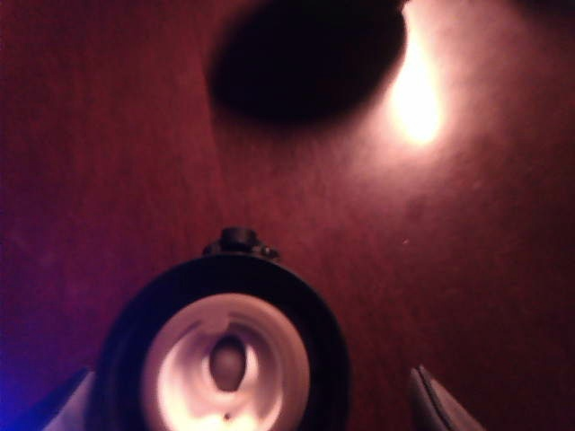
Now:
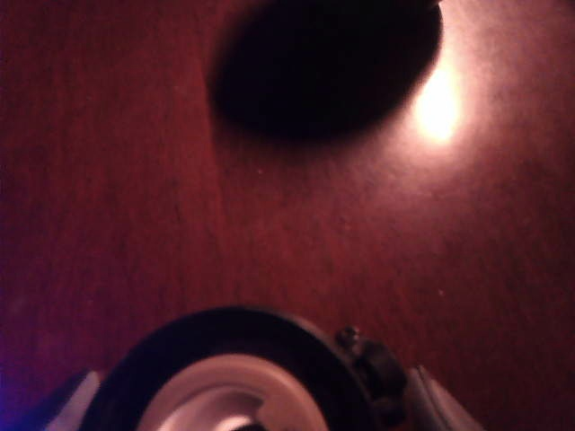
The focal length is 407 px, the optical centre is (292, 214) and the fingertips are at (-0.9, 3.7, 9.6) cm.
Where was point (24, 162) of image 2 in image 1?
[50, 144]
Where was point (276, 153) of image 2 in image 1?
[266, 133]
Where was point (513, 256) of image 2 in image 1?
[466, 212]
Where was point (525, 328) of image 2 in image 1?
[475, 268]
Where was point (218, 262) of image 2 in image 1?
[219, 221]
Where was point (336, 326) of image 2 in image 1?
[318, 270]
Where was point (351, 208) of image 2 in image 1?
[331, 177]
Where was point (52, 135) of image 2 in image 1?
[73, 122]
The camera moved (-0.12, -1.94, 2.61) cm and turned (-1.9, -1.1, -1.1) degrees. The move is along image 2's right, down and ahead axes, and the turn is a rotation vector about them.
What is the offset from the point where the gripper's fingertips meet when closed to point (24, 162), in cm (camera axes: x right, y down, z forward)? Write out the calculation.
Match in image 1: (50, 144)
Lens distortion: small
With the camera's turn undone = (50, 144) rotated by (1.9, 1.1, 1.1) degrees = (60, 126)
Disparity in x = 60 − 24 = 36 px
Pixels from centre = 60 − 292 = -232 px
Depth = (focal length × move right − pixels from centre × move ahead) ÷ disparity = (407 × (-0.12) − (-232) × 2.61) ÷ 36 = (-48.84 − (-605.52)) ÷ 36 = 556.68 ÷ 36 = 15.5 cm
Right of the camera = (x − centre x) × depth ÷ focal length = (24 − 292) × 15.5 ÷ 407 = -10.2 cm
Down from the camera = (y − centre y) × depth ÷ focal length = (162 − 214) × 15.5 ÷ 407 = -2.0 cm
Offset = (right, down, depth) − fingertips = (-10.2, -2.0, 15.5) − (-0.9, 3.7, 9.6) = (-9.3, -5.7, 5.9) cm
If I closed now, would that point be between the fingertips? no
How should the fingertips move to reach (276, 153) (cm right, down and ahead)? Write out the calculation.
Match in image 1: (266, 133)
Lens distortion: small
With the camera's turn undone = (266, 133) rotated by (1.9, 1.1, 1.1) degrees = (275, 119)
Disparity in y = 119 − 153 = -34 px
Pixels from centre = 119 − 214 = -95 px
Depth = (focal length × move down − pixels from centre × move ahead) ÷ disparity = (407 × (-1.94) − (-95) × 2.61) ÷ (-34) = (-789.58 − (-247.95)) ÷ (-34) = -541.63 ÷ (-34) = 15.9 cm
Right of the camera = (x − centre x) × depth ÷ focal length = (276 − 292) × 15.9 ÷ 407 = -0.6 cm
Down from the camera = (y − centre y) × depth ÷ focal length = (153 − 214) × 15.9 ÷ 407 = -2.4 cm
Offset = (right, down, depth) − fingertips = (-0.6, -2.4, 15.9) − (-0.9, 3.7, 9.6) = (0.3, -6.1, 6.3) cm
If I closed now, would that point be between the fingertips? no
